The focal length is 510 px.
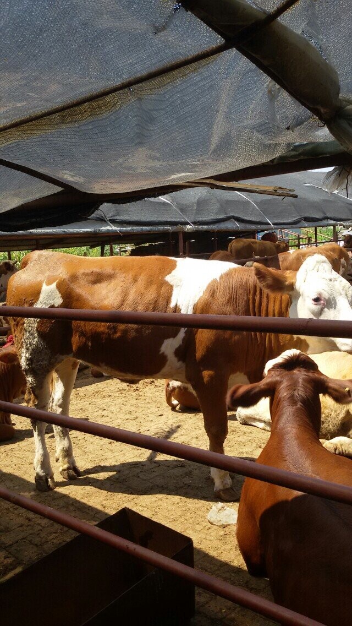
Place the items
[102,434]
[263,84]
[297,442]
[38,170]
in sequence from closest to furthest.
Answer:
[102,434] < [263,84] < [297,442] < [38,170]

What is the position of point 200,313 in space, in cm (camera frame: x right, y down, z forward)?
(19, 0, 388)

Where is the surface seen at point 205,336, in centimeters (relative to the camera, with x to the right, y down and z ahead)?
(22, 17, 374)

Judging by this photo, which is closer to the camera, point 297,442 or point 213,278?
point 297,442

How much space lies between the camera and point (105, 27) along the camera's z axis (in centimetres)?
186

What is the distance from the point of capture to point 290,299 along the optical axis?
4285 mm

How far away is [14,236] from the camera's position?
9398 mm

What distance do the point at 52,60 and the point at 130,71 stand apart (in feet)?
1.02

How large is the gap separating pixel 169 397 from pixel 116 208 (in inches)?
295

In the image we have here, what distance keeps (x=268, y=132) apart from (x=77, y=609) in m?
2.52

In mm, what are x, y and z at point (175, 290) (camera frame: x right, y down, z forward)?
(-2, -176, 3953)

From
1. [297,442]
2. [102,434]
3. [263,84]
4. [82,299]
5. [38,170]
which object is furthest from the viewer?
[82,299]

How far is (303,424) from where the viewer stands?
2711 millimetres

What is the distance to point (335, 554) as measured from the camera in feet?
6.18

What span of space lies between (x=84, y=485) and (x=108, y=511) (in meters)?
0.52

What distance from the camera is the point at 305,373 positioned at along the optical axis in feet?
9.59

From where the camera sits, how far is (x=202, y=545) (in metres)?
3.10

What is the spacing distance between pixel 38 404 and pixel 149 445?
284 cm

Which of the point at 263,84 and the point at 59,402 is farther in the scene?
the point at 59,402

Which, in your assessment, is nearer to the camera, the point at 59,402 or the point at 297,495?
the point at 297,495

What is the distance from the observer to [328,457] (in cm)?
249

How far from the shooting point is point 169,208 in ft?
45.6

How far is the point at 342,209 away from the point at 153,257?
54.2 ft
